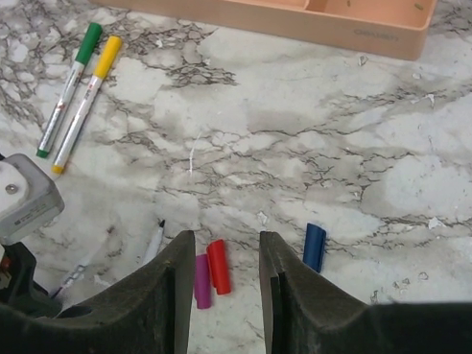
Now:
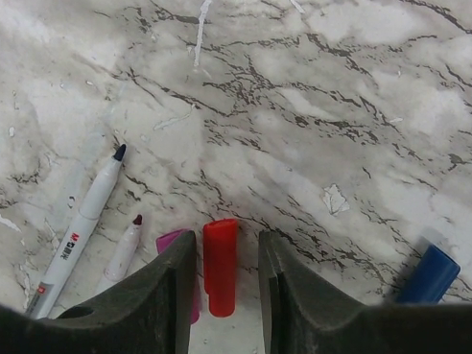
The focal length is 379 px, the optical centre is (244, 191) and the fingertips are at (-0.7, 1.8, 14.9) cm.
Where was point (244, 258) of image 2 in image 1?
[229, 262]
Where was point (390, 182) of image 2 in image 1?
[284, 202]
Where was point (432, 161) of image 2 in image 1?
[297, 188]
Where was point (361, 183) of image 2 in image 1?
[271, 207]
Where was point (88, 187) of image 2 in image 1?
[146, 248]
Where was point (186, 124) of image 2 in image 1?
[190, 203]
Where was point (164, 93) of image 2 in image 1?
[179, 192]
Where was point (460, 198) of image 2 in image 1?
[315, 200]
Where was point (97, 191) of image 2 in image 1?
[151, 246]
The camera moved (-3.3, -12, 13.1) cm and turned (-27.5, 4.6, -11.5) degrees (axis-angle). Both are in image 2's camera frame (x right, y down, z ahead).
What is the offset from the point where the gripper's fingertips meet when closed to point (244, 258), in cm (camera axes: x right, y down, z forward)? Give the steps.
Same point in image 1: (229, 262)
Lens distortion: small
Without the rotation = (229, 262) rotated by (27.5, -4.6, 11.5) degrees = (202, 69)
Parallax in y = 69 − 258 = -189 px
Pixels from centre = 69 − 191 = -122 px
Depth = (focal length × move down − pixels from centre × move ahead) ÷ parallax = (379 × (-12) − (-122) × 13.1) ÷ (-189) = (-4548 − (-1598.2)) ÷ (-189) = -2949.8 ÷ (-189) = 15.6 cm
Right of the camera = (x − centre x) × depth ÷ focal length = (244 − 244) × 15.6 ÷ 379 = 0.0 cm
Down from the camera = (y − centre y) × depth ÷ focal length = (258 − 191) × 15.6 ÷ 379 = 2.8 cm
From the fingertips = (right, down, depth) − fingertips = (0.0, 2.8, 15.6) − (-0.7, 1.8, 14.9) = (0.7, 1.0, 0.7) cm
Between the fingers? maybe
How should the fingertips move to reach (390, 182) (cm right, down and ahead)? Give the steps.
Same point in image 1: (284, 202)
Lens distortion: small
Without the rotation = (284, 202) rotated by (27.5, -4.6, 11.5) degrees = (272, 15)
Parallax in y = 15 − 182 = -167 px
Pixels from centre = 15 − 191 = -176 px
Depth = (focal length × move down − pixels from centre × move ahead) ÷ parallax = (379 × (-12) − (-176) × 13.1) ÷ (-167) = (-4548 − (-2305.6)) ÷ (-167) = -2242.4 ÷ (-167) = 13.4 cm
Right of the camera = (x − centre x) × depth ÷ focal length = (390 − 244) × 13.4 ÷ 379 = 5.2 cm
Down from the camera = (y − centre y) × depth ÷ focal length = (182 − 191) × 13.4 ÷ 379 = -0.3 cm
From the fingertips = (right, down, depth) − fingertips = (5.2, -0.3, 13.4) − (-0.7, 1.8, 14.9) = (5.9, -2.1, -1.5) cm
Between the fingers? no
